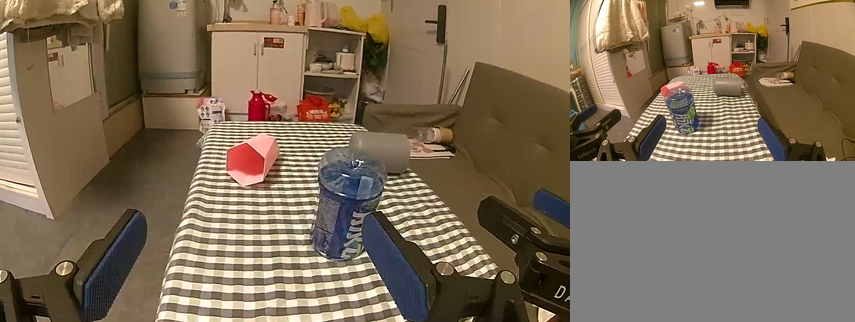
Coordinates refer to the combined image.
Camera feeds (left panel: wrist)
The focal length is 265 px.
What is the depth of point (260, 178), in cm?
40.1
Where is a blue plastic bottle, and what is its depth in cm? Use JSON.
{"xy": [345, 208], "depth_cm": 23.3}
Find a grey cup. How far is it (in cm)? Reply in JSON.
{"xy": [381, 150], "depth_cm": 41.2}
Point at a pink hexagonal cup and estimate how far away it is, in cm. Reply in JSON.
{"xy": [253, 160], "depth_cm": 41.4}
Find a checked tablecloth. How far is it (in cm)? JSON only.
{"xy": [263, 273], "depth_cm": 24.6}
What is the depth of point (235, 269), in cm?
25.1
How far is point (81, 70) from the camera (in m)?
1.164
